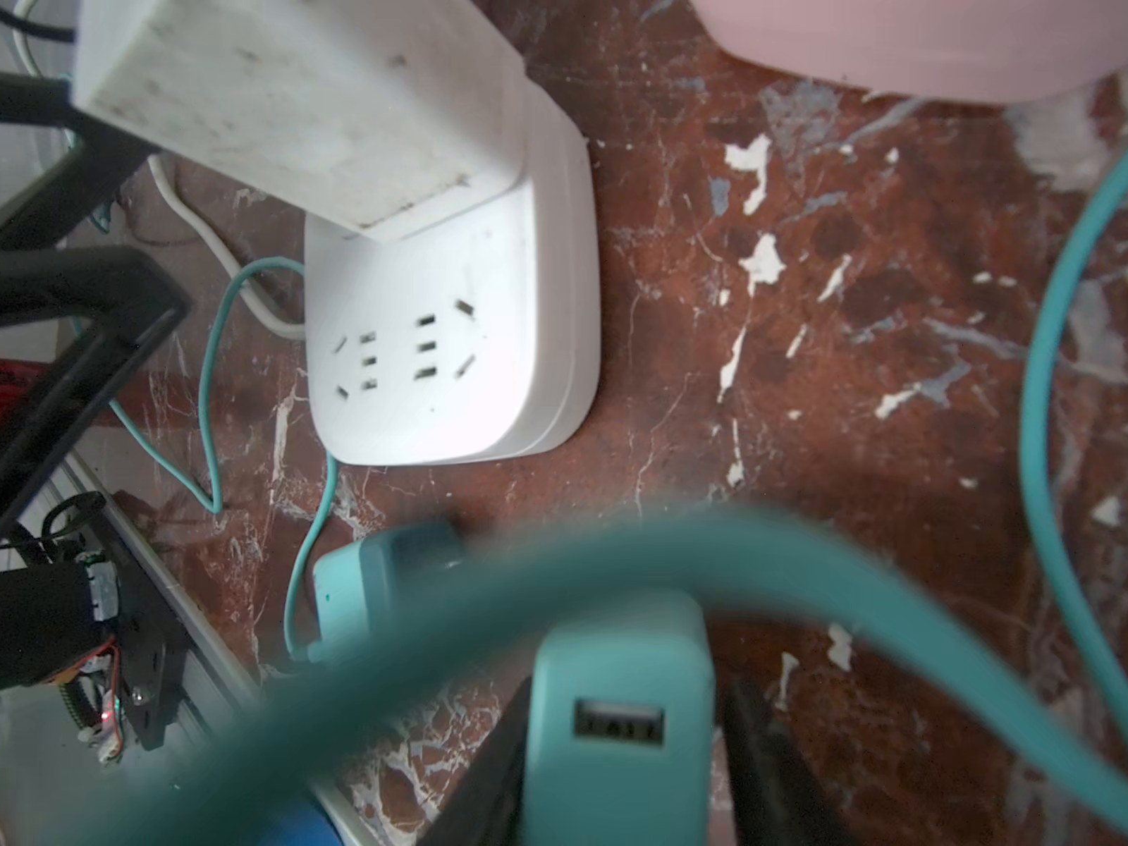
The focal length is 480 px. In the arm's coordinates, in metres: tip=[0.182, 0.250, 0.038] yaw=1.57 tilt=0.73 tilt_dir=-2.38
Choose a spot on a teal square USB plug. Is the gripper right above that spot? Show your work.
Teal square USB plug: pixel (624, 644)
Where the gripper would land: (687, 645)
Offset right in the picture ≈ 0.014 m (as if seen from straight overhead; perspective puts the point's pixel left of the landing spot)
Offset up in the picture ≈ 0.021 m
Picture right, in the arm's axes = (cos(yaw), sin(yaw)) = (cos(1.57), sin(1.57)) = (0.001, 1.000)
Picture up, in the arm's axes = (-sin(yaw), cos(yaw)) = (-1.000, 0.001)
Move = offset right · picture right + offset up · picture up = 0.014 · (0.001, 1.000) + 0.021 · (-1.000, 0.001) = (-0.021, 0.014) m
Target = tip + move = (0.182, 0.250) + (-0.021, 0.014) = (0.161, 0.264) m
Distance to move = √((-0.021)² + 0.014²) = 0.025 m
Lined up (within 0.02 m)? 0.025 ≥ 0.02, so no
